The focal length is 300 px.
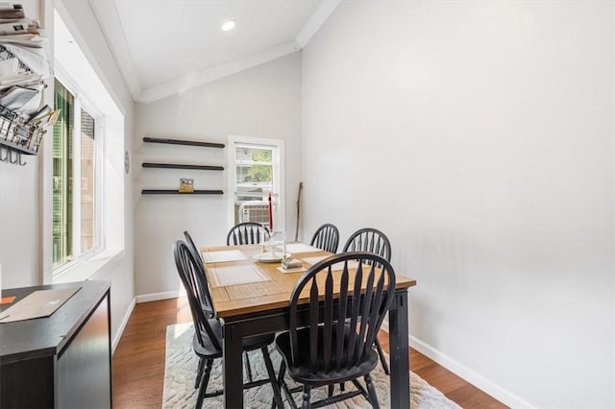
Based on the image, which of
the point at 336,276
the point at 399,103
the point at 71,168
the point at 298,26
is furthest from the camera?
the point at 298,26

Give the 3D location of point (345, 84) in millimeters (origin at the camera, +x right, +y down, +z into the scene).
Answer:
(431, -1358, 3359)

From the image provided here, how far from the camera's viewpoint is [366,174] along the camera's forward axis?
2.97 meters

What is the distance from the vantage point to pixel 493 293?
1812mm

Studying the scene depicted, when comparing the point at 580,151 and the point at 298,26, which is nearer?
the point at 580,151

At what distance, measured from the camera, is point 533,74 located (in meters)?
1.58

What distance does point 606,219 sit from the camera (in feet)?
4.34

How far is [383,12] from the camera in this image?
2723 millimetres

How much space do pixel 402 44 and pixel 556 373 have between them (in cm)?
248

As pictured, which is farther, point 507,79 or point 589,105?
point 507,79

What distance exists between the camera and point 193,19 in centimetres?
253

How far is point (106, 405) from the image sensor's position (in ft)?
3.46

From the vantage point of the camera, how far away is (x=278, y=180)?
423 cm

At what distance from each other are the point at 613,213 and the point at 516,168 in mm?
476

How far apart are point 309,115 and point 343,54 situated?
3.16 feet

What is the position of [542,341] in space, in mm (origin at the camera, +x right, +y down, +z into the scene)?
(1251, 729, 1575)

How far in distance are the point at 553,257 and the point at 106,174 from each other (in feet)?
11.6

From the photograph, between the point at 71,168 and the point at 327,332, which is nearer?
the point at 327,332

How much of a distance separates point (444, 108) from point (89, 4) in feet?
7.93

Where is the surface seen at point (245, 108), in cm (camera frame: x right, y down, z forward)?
(-84, -131, 400)

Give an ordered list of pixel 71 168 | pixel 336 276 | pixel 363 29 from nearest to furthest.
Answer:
pixel 336 276 < pixel 71 168 < pixel 363 29

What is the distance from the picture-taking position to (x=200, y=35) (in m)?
2.83

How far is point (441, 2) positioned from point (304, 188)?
267 centimetres
